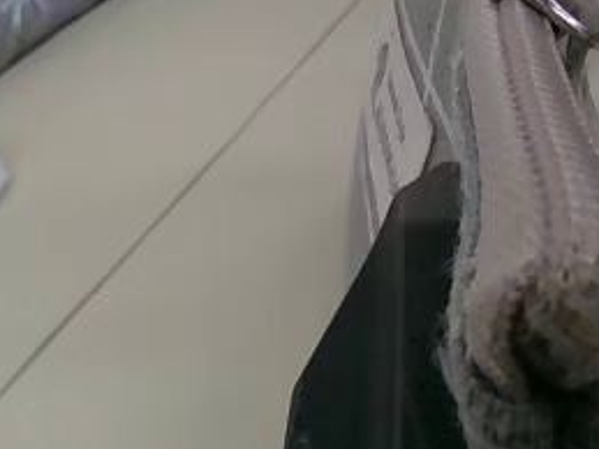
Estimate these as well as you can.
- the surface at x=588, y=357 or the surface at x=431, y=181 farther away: surface at x=431, y=181
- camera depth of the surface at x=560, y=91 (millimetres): 70
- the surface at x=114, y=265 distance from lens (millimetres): 310
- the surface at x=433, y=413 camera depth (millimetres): 65
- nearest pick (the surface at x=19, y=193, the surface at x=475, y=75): surface at x=475, y=75
